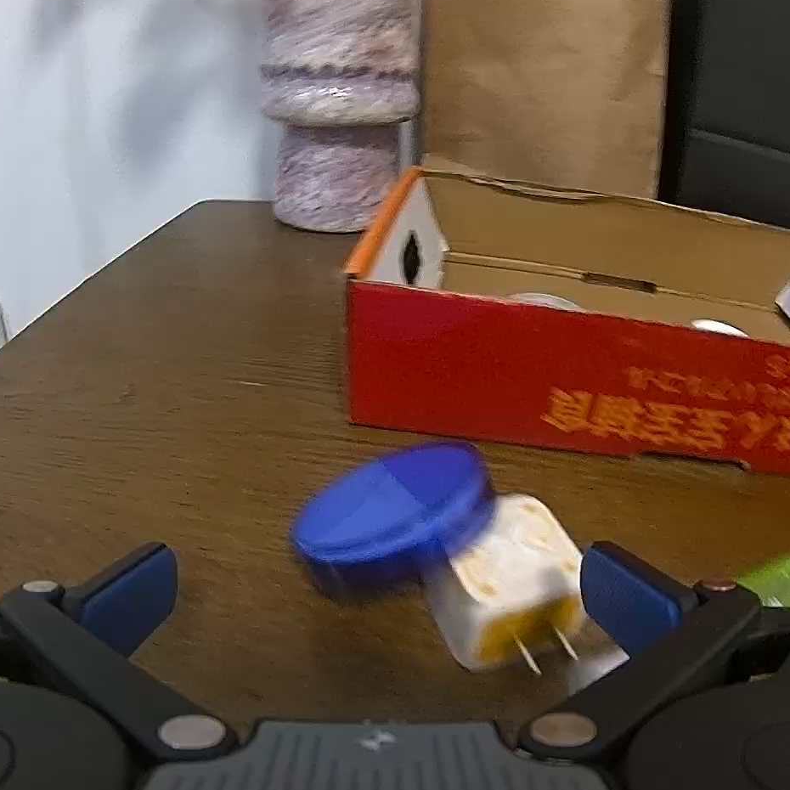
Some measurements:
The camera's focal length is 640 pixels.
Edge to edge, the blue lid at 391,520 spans 6.1 centimetres.
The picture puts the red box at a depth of 25.6 centimetres.
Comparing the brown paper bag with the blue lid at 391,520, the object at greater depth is the brown paper bag.
